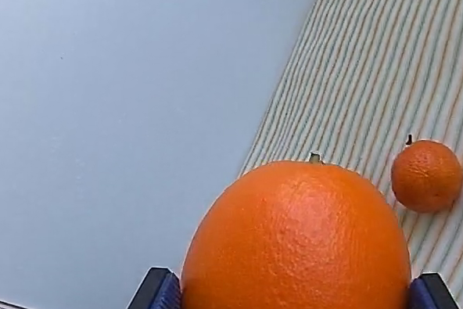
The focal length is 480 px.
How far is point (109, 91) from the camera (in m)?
0.358
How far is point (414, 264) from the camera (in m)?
0.244
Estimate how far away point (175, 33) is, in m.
0.377
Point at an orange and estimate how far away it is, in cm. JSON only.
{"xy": [294, 276], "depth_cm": 10.1}
